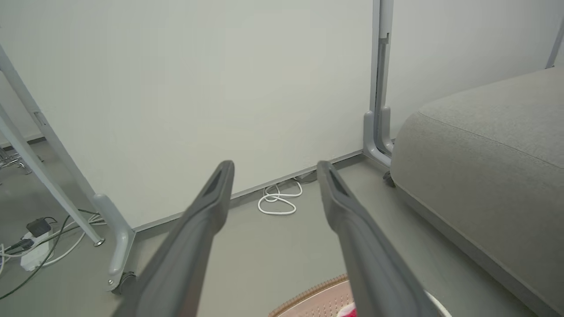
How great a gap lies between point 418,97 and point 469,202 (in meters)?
0.581

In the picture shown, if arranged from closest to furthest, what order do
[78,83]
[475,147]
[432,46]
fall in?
1. [475,147]
2. [78,83]
3. [432,46]

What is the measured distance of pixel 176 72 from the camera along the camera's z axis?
55.7 centimetres

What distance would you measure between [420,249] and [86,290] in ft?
3.244

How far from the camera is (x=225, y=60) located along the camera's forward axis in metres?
0.583

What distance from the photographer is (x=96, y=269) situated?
2.231 feet

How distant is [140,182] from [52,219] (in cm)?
73.3

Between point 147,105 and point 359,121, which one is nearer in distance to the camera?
point 147,105

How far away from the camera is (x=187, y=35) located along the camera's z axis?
1.733 feet

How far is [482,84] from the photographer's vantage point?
37.53 inches

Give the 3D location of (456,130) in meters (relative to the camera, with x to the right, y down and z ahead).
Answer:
(0.372, -0.048, 0.447)

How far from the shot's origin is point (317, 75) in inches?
27.08

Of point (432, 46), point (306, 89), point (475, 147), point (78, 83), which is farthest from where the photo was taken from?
point (432, 46)

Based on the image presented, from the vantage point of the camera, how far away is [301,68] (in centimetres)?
66.2

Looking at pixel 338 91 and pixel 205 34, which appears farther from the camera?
pixel 338 91

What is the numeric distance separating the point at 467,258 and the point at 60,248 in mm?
1368

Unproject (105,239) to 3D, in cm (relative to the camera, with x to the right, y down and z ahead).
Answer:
(-67.5, 33.5, 79.1)

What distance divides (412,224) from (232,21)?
0.770 metres

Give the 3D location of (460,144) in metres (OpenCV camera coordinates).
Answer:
(0.367, -0.017, 0.431)

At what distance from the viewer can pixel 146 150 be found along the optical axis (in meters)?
0.617

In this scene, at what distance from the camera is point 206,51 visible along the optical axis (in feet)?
1.828

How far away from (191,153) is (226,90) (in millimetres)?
227

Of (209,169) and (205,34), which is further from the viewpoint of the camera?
(209,169)
